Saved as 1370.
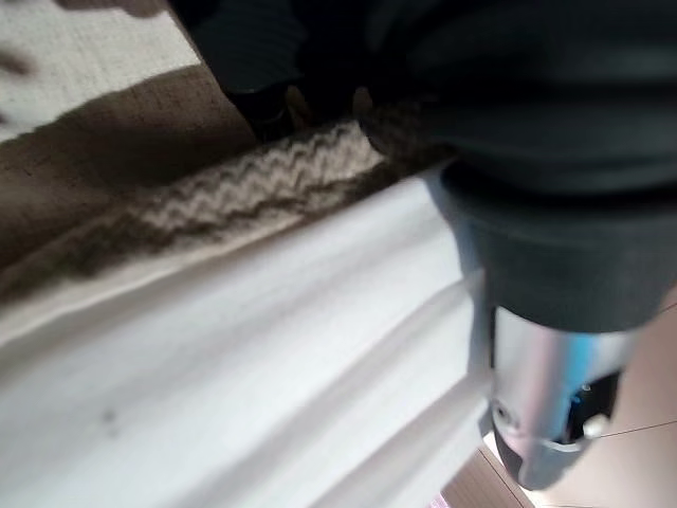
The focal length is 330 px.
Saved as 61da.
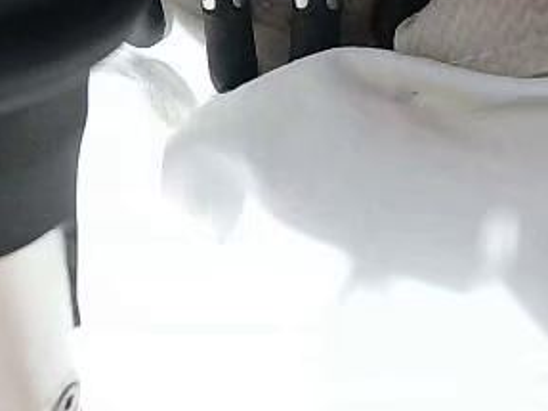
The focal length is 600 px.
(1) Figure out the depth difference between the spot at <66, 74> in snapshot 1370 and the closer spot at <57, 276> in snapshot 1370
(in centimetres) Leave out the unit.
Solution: 5
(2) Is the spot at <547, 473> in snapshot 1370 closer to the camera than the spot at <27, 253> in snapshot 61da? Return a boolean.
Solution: False
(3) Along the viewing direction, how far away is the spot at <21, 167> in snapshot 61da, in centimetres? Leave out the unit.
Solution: 6
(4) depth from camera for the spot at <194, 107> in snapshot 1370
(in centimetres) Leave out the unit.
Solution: 14
